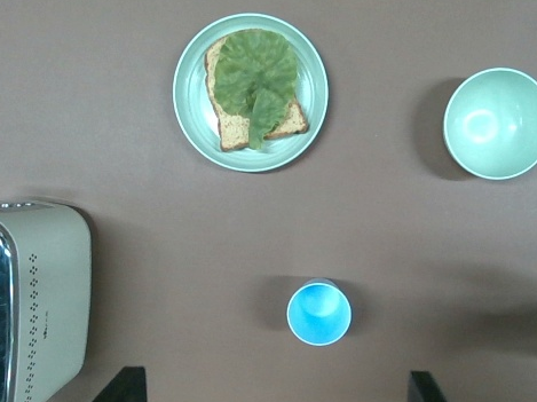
Advance the TCP 50 centimeters along its approach direction: would it remain short of the toaster at (13,259)?
no
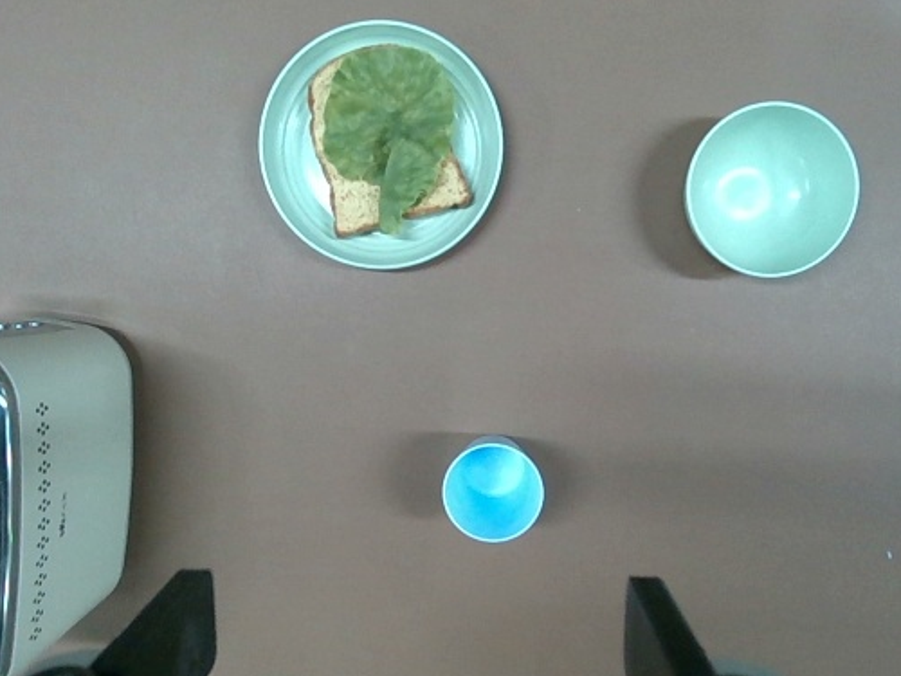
Advance the TCP 60 centimeters along its approach direction: would it remain short of the toaster at (4,413)?
no
